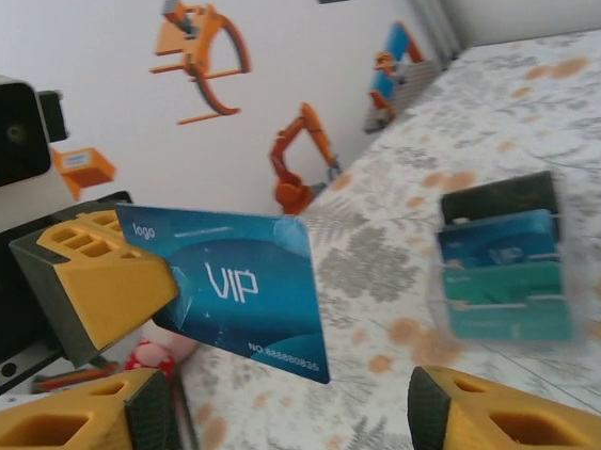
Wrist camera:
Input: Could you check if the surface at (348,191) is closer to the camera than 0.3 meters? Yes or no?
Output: No.
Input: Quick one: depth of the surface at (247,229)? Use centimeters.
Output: 11.7 centimeters.
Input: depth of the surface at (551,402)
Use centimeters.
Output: 7.4 centimeters.
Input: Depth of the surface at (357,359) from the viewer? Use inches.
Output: 16.3 inches.
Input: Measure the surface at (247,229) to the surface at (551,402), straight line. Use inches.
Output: 3.1 inches.
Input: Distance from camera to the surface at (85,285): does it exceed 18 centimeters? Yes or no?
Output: No.
